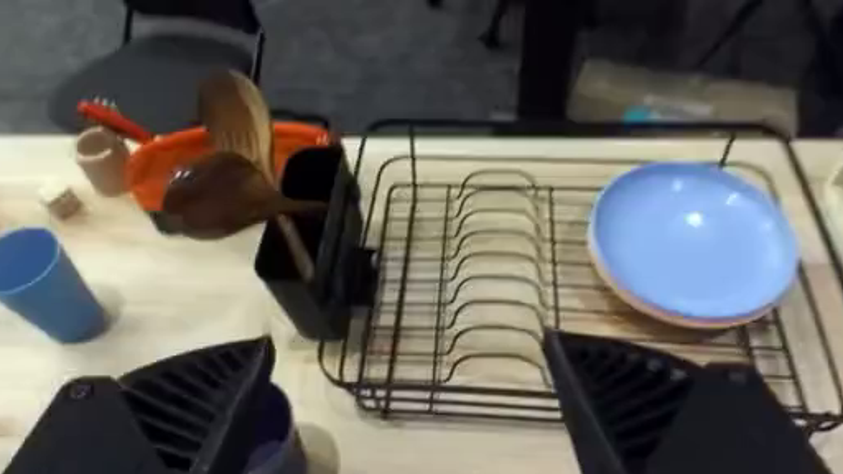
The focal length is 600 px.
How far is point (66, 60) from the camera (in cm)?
248.8
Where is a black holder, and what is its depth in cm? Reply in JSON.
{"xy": [308, 232], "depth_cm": 54.3}
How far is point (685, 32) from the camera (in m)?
2.241
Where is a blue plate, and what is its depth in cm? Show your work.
Position in the image: (690, 246)
Endpoints: (588, 245), (797, 245)
Size in the image = 797 - 588 = 209 px
Real size ≈ 17.9 cm
Distance from the camera = focal length × real size / size in the image = 600 × 17.9 / 209 = 51.4 cm
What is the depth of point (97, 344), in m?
0.595
